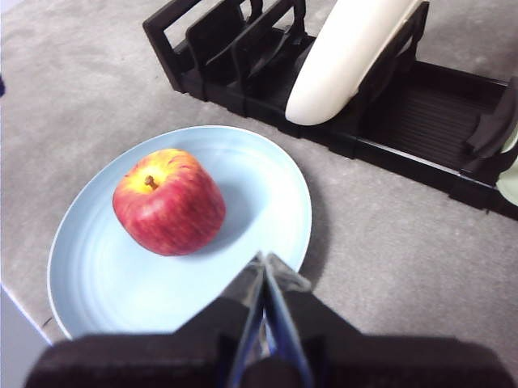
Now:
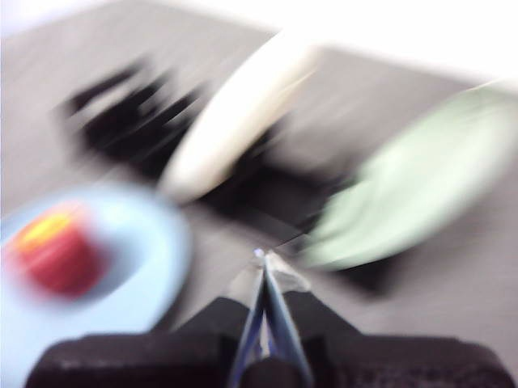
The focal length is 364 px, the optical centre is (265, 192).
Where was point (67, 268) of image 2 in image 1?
[183, 221]
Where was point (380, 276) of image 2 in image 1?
out of view
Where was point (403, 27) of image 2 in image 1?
out of view
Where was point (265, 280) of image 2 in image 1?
on the gripper
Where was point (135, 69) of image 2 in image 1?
out of view
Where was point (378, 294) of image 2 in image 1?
out of view
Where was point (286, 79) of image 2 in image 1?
out of view
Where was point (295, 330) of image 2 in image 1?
on the gripper
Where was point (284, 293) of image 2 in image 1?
on the gripper
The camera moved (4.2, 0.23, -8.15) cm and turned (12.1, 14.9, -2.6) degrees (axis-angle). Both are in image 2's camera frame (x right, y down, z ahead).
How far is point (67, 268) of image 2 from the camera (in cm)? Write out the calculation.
In image 1: (183, 221)
Lens distortion: small
Corrected for the turn = (183, 221) rotated by (-12.1, -14.9, 2.6) degrees = (65, 302)
Shift in y = 302 - 268 = 34 px
Pixels from centre = 302 - 192 = 110 px
Depth = (focal length * move down - pixels from centre * move ahead) / shift = (364 * 0.23 - 110 * (-8.15)) / 34 = (83.72 - (-896.5)) / 34 = 980.22 / 34 = 28.8 cm
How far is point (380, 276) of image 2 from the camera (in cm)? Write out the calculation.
In image 1: out of view, so can't triangulate
Depth ~ 31.9 cm
